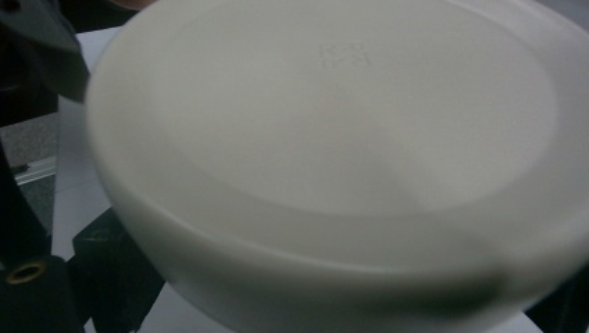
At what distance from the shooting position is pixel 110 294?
68 mm

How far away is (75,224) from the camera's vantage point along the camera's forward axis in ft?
0.66

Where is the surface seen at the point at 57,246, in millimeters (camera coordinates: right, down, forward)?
(-151, 51, 191)

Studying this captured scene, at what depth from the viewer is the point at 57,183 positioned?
0.739ft

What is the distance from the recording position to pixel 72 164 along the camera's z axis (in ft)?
0.78

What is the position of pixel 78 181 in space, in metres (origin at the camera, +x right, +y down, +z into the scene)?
(-0.162, 0.011, 0.226)

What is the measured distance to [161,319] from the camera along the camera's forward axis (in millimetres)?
161

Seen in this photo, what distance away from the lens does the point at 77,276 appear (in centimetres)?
6.4

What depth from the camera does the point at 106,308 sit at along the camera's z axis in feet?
0.23

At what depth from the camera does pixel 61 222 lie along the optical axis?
0.661 ft

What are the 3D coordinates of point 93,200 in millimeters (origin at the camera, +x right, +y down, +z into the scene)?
(-143, 25, 214)

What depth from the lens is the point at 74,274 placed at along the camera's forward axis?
0.06 meters
